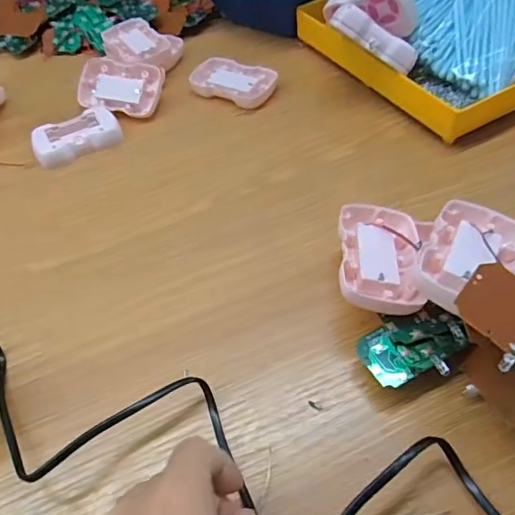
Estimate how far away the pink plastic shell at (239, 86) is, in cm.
53.0
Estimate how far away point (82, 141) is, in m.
0.49
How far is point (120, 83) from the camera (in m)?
0.52
